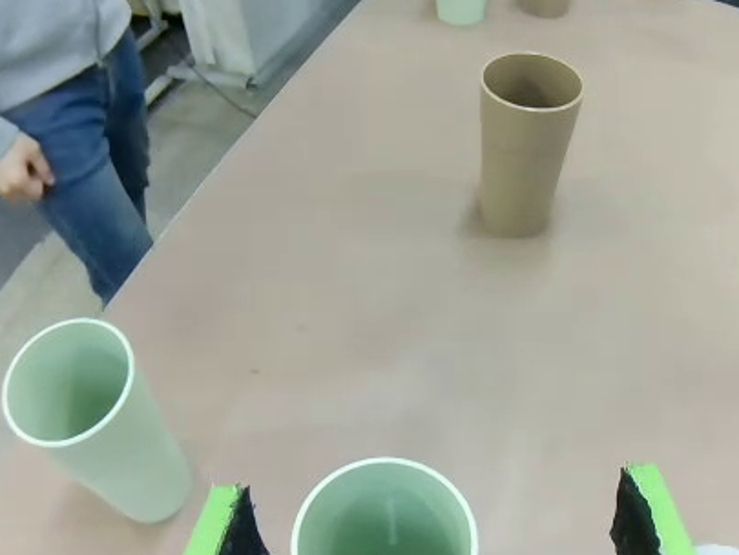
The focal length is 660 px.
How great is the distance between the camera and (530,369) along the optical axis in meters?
0.530

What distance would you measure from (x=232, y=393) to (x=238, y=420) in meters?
0.027

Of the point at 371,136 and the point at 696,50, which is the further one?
the point at 696,50

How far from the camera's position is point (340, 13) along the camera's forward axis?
2712mm

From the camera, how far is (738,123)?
2.385 feet

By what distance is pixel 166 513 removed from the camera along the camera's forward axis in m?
0.460

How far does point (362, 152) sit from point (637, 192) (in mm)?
300

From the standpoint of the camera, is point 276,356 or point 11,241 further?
point 11,241

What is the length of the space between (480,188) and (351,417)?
285 mm

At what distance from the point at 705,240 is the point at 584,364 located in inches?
8.23

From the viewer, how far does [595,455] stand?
0.477 meters

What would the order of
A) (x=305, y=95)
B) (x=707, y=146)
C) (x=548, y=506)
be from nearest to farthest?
(x=548, y=506)
(x=707, y=146)
(x=305, y=95)

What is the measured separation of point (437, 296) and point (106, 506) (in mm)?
331

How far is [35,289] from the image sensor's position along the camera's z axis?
1.830 meters

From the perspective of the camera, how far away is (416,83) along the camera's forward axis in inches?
31.30

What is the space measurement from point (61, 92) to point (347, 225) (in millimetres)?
540

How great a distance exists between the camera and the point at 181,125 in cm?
228.3

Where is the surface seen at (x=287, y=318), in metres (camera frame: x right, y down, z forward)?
(-0.072, 0.036, 0.579)

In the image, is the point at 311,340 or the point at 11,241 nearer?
the point at 311,340

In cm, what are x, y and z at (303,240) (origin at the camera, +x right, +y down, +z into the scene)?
(-6.3, -3.6, 63.8)

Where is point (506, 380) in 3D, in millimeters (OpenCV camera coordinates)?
(111, 83, 525)

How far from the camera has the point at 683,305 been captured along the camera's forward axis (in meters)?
0.560

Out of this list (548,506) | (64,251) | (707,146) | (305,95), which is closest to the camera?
(548,506)
